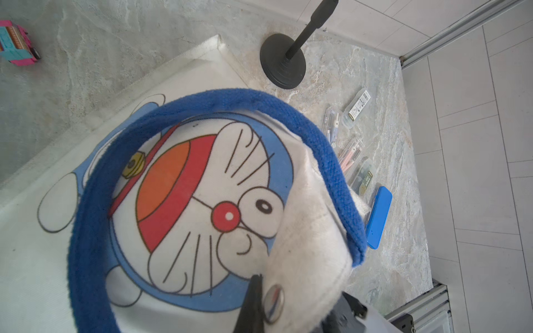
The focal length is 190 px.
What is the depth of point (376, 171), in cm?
52.0
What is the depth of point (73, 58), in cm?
26.7
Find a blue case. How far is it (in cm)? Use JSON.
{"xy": [384, 197], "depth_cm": 49.9}
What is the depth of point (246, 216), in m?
0.123
